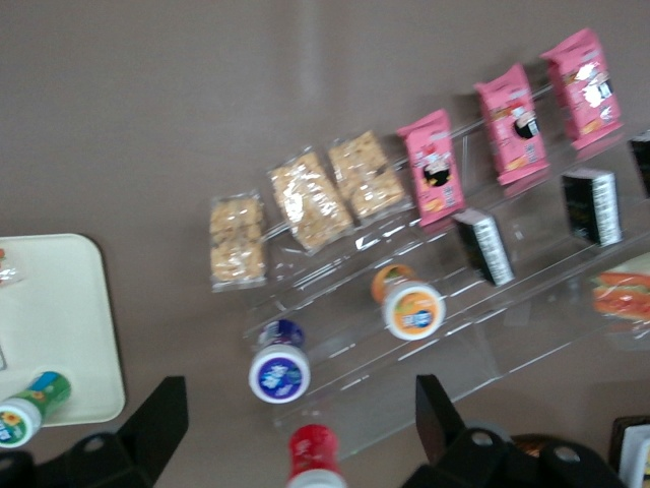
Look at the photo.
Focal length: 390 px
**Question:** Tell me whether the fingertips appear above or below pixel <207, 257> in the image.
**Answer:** Below

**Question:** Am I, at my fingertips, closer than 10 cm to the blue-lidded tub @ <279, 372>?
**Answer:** No

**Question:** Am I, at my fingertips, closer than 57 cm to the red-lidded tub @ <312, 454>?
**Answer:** Yes

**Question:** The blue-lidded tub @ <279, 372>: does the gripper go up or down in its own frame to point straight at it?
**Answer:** Down

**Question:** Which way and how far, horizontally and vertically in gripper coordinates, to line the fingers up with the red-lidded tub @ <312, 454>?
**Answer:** Left: 0.7 cm; down: 17.0 cm

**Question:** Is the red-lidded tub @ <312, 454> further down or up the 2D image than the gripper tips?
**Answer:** Down

